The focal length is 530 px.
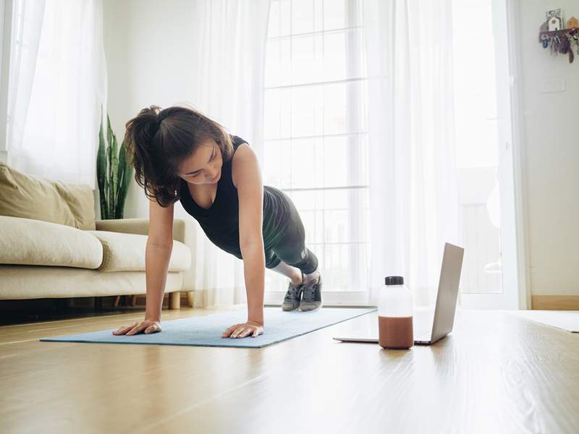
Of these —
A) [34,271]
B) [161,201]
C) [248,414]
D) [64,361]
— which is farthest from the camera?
[34,271]

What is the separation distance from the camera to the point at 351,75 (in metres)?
3.98

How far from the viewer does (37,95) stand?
3.61 meters

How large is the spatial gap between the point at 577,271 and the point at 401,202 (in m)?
1.20

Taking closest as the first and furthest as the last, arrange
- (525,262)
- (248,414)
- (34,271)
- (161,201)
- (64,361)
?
(248,414) → (64,361) → (161,201) → (34,271) → (525,262)

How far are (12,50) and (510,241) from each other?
3.55 metres

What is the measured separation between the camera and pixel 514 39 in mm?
3623

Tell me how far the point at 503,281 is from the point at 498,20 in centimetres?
186

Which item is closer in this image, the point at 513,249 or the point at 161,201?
the point at 161,201

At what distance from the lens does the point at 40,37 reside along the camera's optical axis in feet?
12.0

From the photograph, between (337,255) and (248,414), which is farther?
(337,255)

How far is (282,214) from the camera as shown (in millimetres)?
2205

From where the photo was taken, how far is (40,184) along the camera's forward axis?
10.2ft

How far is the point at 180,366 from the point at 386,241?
8.91ft

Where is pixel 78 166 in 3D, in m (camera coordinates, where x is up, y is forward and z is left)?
(0.37, 3.82, 1.53)

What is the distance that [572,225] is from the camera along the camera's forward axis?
11.2 ft

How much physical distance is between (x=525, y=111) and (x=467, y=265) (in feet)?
3.85

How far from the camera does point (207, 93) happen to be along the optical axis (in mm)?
4094

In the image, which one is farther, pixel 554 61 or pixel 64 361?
pixel 554 61

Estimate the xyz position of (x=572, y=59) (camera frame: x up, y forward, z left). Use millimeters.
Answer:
(1050, 3504, -1891)

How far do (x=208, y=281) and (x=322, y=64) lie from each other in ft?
6.18

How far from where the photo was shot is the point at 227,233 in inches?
76.6

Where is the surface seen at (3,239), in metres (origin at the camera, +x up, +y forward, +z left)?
(-0.08, 1.98, 1.08)
